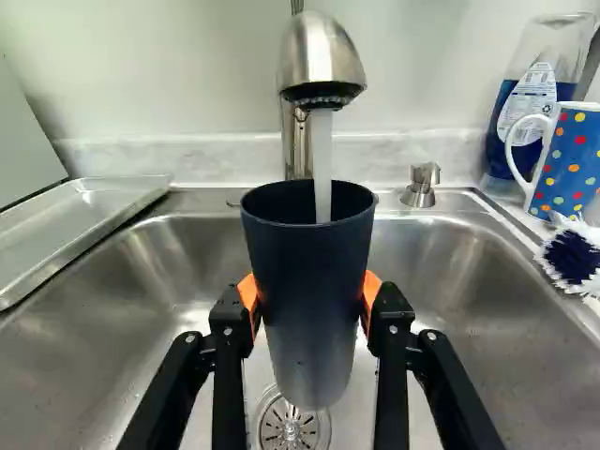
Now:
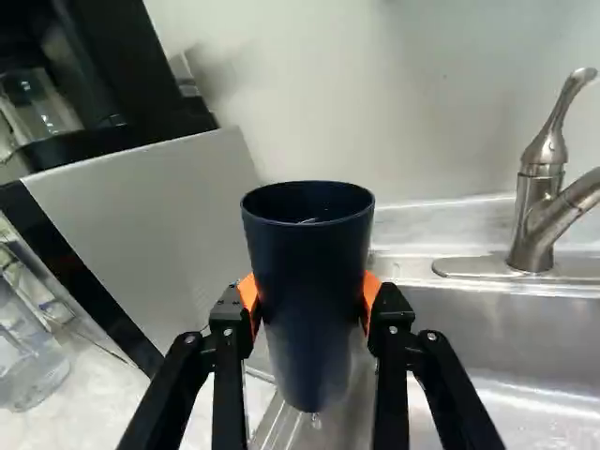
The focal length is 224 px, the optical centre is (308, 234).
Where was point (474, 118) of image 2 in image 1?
[262, 42]
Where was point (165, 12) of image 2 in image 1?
out of view
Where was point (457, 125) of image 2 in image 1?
[248, 47]
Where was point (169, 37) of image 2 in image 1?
out of view
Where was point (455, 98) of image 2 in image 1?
[241, 13]
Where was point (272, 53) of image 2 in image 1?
out of view
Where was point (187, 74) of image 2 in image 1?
out of view
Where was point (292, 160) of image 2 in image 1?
[74, 64]
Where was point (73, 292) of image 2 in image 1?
out of view
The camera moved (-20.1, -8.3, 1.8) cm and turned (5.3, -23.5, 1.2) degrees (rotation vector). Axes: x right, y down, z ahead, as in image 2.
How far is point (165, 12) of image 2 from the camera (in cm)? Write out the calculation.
In image 1: out of view, so can't triangulate
Depth: about 46.8 cm
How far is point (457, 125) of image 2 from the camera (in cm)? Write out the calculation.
In image 1: (248, 47)
Lens distortion: small
Without the rotation = (248, 47) rotated by (-5.3, 23.5, -1.2) degrees = (339, 84)
Parallax in x = 339 - 457 = -118 px
Pixels from centre = 339 - 308 = 31 px
Depth = (focal length * move right - pixels from centre * move ahead) / parallax = (224 * (-20.1) - 31 * 1.8) / (-118) = (-4502.4 - 55.8) / (-118) = -4558.2 / (-118) = 38.6 cm
